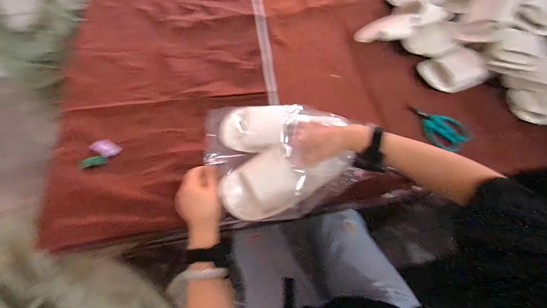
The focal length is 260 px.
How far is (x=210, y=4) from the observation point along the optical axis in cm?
78.6

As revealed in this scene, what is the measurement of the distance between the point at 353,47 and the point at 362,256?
553 millimetres

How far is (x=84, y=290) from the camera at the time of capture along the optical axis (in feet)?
2.08

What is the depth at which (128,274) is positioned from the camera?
676mm

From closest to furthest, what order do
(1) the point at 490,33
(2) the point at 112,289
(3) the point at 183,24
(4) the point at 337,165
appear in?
(4) the point at 337,165
(1) the point at 490,33
(2) the point at 112,289
(3) the point at 183,24

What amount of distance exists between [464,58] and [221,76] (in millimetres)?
635

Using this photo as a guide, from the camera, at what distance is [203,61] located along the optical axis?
26.56 inches

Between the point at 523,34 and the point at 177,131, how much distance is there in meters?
0.84

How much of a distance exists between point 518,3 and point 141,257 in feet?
3.81

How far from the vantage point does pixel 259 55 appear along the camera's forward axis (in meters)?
0.69

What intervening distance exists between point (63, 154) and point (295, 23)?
0.66 m

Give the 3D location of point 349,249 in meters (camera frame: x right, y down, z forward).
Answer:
(0.203, 0.252, 0.684)

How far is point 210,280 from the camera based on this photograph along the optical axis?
1.354 ft

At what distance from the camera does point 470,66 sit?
669mm

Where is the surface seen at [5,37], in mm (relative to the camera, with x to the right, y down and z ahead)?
(-895, -388, 861)

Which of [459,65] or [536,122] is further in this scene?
[459,65]

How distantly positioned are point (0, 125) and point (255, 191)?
7.258ft

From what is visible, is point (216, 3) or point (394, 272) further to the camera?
point (216, 3)

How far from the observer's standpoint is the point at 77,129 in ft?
1.82

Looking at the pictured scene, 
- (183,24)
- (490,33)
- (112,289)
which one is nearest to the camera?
(490,33)

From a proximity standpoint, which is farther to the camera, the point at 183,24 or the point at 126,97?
the point at 183,24

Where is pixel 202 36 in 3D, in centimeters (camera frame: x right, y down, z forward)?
(-19.6, -32.3, 71.0)

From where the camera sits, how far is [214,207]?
46.8 centimetres
